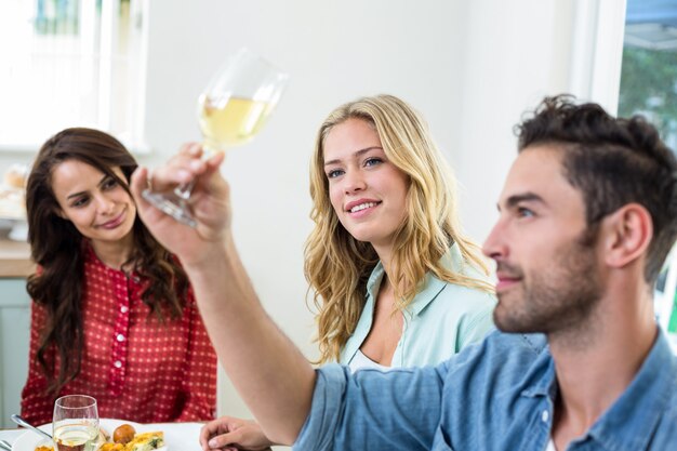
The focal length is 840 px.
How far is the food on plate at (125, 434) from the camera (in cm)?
167.6
